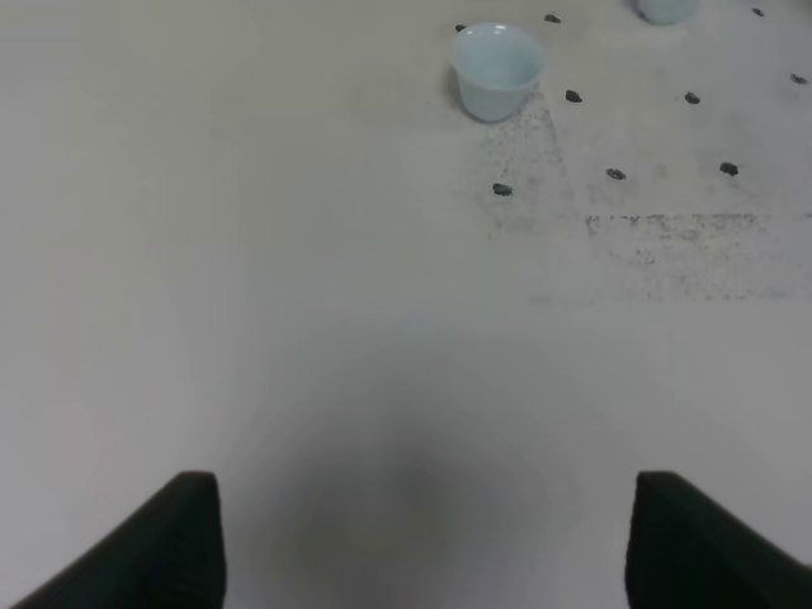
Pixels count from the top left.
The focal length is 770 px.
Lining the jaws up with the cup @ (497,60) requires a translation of 5.1 cm right and 3.0 cm up.
